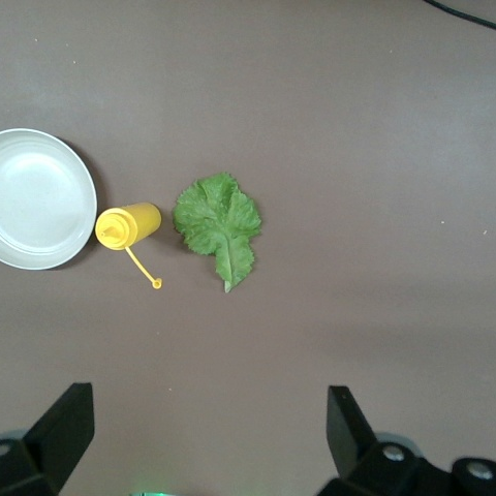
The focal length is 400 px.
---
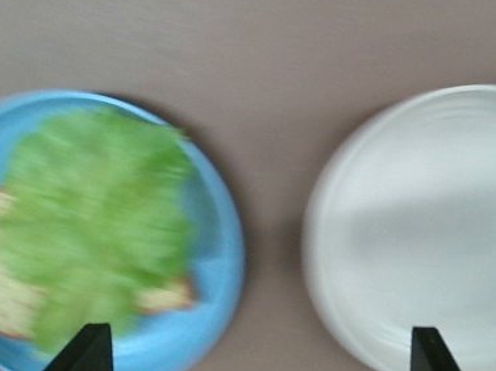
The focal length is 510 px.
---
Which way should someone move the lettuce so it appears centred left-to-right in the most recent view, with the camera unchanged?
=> Right.
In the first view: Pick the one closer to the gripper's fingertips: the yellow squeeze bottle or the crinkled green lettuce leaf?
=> The yellow squeeze bottle.
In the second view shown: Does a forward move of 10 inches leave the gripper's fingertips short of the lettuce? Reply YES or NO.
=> NO.
